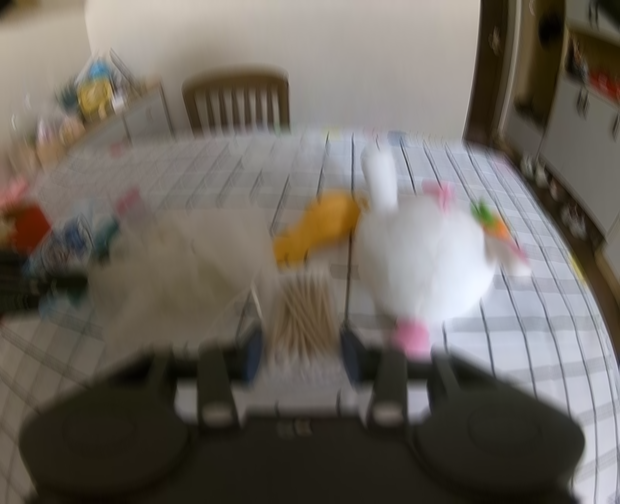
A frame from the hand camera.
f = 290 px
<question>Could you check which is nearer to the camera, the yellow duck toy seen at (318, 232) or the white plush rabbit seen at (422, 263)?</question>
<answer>The white plush rabbit</answer>
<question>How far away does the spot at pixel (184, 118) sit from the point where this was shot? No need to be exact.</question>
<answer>Approx. 42 inches</answer>
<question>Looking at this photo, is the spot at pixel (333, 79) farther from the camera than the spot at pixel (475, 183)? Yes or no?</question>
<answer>Yes</answer>
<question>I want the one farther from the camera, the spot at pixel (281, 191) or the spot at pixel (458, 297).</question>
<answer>The spot at pixel (281, 191)</answer>
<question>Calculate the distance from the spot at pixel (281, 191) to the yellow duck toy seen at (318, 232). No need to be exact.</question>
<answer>Approx. 4 inches</answer>
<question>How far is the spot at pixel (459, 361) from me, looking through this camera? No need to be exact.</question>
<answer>Approx. 3 inches</answer>
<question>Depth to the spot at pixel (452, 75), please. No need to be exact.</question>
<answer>Approx. 33 inches</answer>
